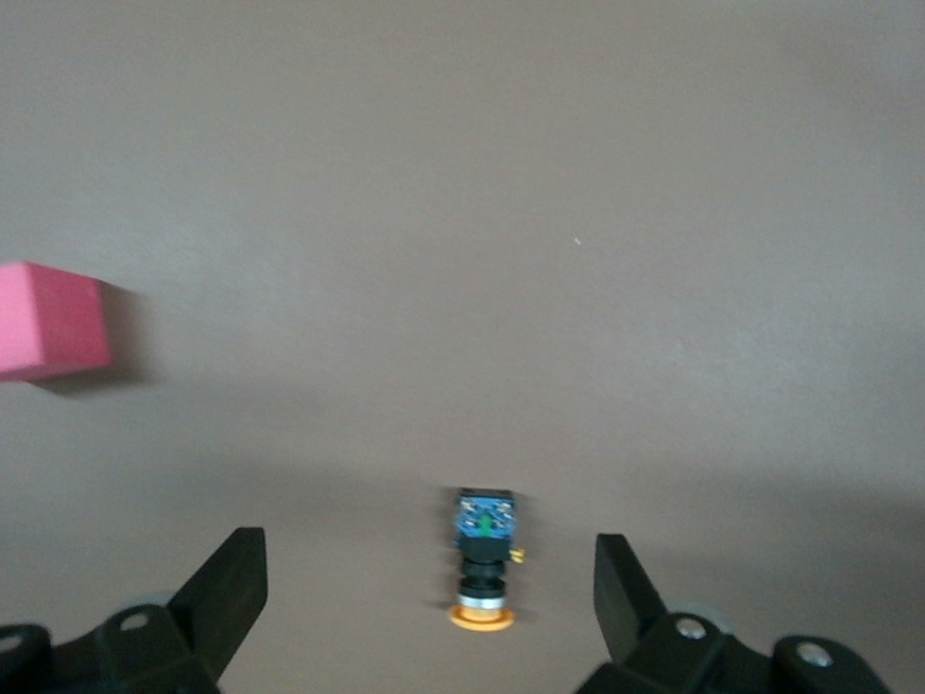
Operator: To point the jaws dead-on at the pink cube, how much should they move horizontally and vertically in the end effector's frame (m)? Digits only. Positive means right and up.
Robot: (-0.229, +0.061)
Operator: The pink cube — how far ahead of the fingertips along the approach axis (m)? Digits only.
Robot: 0.161
